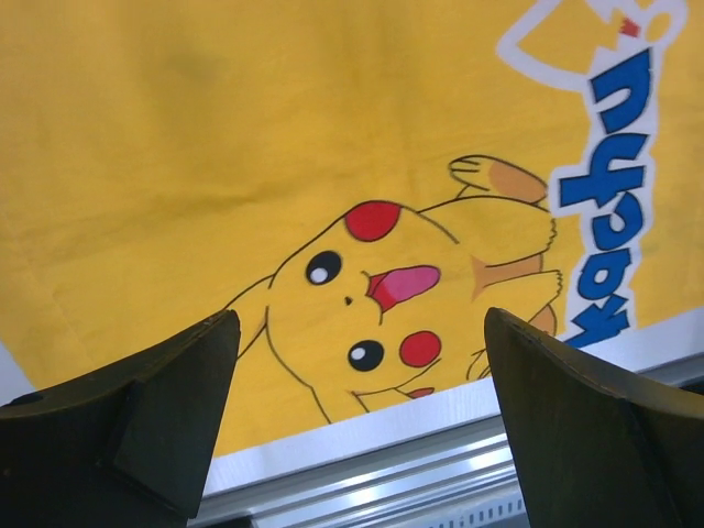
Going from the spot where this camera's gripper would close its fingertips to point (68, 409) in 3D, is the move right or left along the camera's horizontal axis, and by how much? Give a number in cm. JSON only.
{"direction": "left", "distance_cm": 4.6}

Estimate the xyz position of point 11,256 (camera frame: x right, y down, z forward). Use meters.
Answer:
(-0.206, -0.005, 0.253)

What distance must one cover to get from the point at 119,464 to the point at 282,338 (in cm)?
23.5

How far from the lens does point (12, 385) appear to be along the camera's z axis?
0.289m

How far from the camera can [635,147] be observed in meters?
0.300

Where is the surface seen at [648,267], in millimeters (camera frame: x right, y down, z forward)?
(239, 3, 349)

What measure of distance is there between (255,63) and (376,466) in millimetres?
346

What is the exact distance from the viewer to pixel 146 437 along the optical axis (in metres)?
0.088

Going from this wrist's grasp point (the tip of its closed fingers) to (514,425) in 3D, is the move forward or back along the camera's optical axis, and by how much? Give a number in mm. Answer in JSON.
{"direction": "back", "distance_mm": 28}

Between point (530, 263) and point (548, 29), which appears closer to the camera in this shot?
point (548, 29)

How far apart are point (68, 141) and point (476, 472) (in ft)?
1.424

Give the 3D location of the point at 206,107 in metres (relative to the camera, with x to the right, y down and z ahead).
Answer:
(-0.085, -0.088, 0.239)

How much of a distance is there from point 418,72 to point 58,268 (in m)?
0.249

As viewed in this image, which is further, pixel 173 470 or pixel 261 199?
pixel 261 199

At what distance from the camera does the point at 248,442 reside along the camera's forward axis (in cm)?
35.0

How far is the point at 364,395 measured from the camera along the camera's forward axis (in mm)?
351

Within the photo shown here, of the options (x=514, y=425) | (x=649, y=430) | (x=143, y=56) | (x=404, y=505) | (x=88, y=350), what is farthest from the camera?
(x=404, y=505)

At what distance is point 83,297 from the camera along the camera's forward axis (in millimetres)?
272

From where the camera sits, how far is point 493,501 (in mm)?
443

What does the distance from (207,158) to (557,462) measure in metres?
0.231

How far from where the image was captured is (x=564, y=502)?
0.299 feet

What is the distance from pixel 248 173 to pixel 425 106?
0.377 feet

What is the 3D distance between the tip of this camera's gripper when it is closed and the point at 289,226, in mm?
142

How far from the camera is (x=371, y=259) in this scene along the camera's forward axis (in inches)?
11.71

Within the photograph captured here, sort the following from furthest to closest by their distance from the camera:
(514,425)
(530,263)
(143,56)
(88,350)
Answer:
(530,263), (88,350), (143,56), (514,425)

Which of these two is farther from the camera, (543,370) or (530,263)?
(530,263)

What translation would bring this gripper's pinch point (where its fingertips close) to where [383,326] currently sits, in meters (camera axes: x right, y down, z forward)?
(0.018, 0.027, 0.175)
